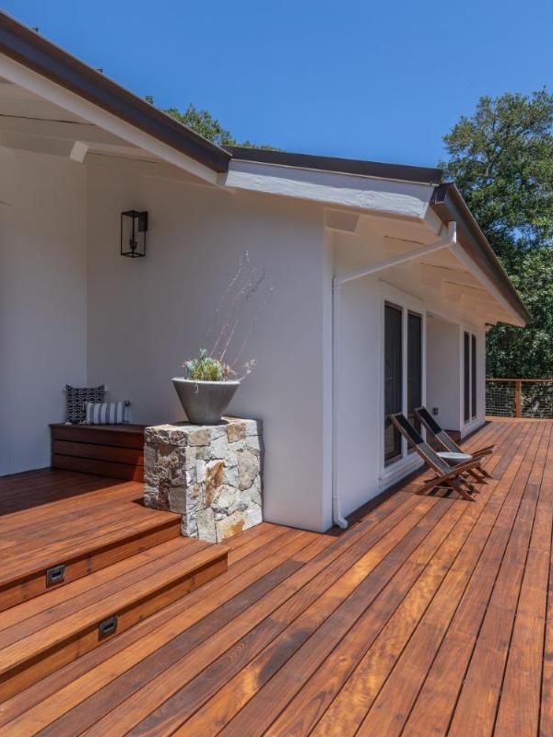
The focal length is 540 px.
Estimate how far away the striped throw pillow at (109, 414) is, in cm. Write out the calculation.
Opposite edges: (85, 413), (128, 412)
Physical span ≈ 35.7 cm
Apparent span = √((128 - 85)² + (413 - 412)²) = 43 px
Distance from the camera = focal length · physical span / apparent span = 540 · 35.7 / 43 = 448.3 cm
